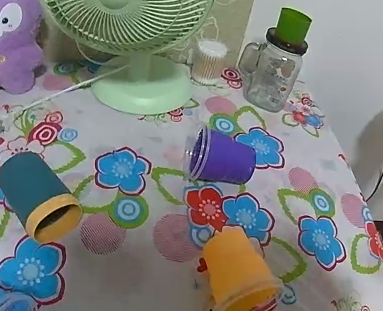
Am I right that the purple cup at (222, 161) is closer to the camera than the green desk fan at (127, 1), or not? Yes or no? No.
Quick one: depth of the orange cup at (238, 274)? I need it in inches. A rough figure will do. 12
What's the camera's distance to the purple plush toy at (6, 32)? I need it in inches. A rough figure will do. 17
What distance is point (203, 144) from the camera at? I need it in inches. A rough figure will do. 16
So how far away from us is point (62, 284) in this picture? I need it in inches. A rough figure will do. 12
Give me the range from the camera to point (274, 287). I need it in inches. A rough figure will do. 11
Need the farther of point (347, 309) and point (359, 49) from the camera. point (359, 49)
